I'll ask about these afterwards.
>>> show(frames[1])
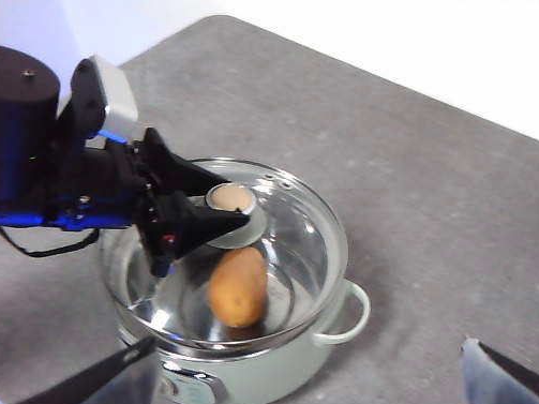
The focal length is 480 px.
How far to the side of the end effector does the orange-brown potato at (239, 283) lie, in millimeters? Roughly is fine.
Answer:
left: 74
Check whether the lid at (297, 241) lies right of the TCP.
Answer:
No
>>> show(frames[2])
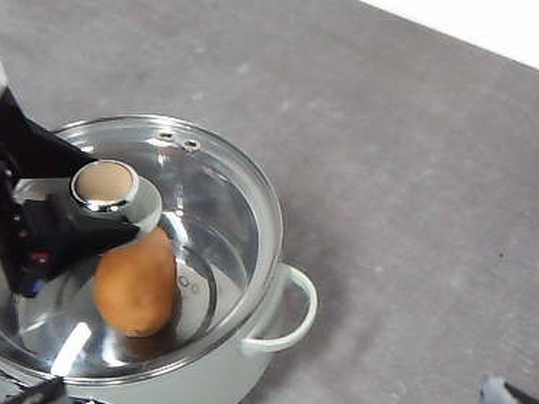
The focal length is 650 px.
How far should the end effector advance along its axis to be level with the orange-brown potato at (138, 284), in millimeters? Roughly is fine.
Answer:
336
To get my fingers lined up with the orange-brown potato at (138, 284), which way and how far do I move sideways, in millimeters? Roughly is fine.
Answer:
left: 103
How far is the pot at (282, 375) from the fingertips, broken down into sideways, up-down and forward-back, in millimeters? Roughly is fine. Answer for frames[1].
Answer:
left: 28, then down: 205, then forward: 279
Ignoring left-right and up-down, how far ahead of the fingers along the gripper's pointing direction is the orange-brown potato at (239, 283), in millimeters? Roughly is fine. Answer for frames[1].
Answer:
340
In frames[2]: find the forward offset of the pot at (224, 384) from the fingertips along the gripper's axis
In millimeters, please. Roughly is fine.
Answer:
295
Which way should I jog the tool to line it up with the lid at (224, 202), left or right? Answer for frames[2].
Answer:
left
